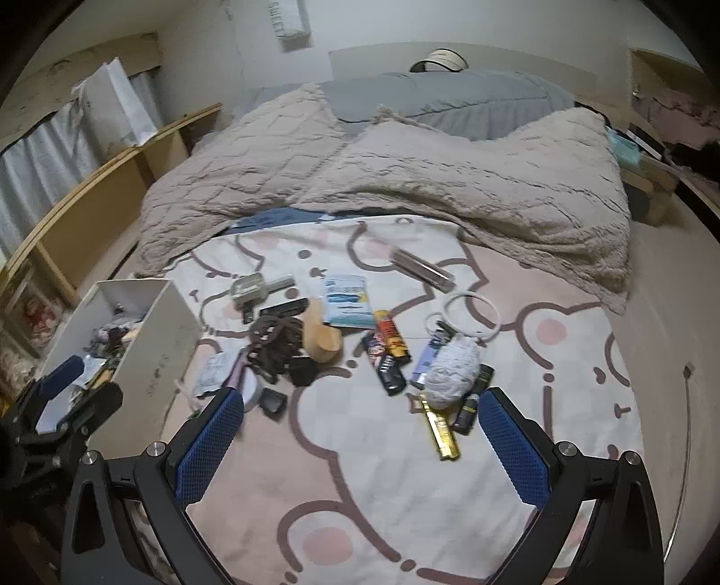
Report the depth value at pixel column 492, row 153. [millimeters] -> 467
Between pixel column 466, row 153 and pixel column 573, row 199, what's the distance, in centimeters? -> 25.4
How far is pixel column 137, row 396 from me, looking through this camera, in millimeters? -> 254
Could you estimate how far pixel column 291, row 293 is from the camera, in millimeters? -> 421
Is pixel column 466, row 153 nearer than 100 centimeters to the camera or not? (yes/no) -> yes
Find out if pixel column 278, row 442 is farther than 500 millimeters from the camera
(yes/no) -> no
